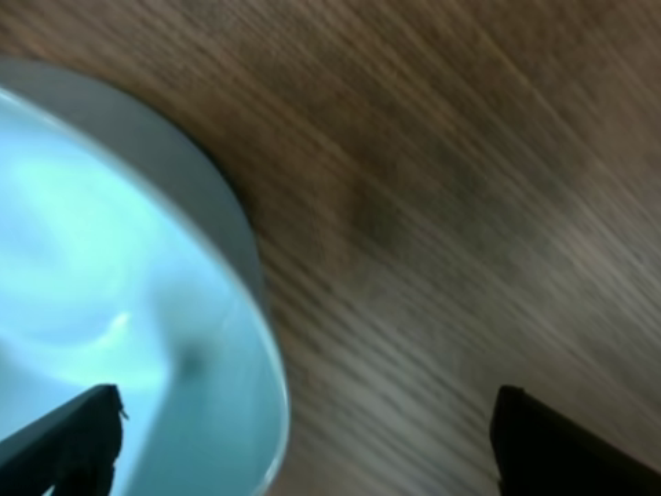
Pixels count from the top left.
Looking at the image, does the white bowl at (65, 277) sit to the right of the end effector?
No
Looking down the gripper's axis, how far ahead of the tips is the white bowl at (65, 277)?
~35 mm
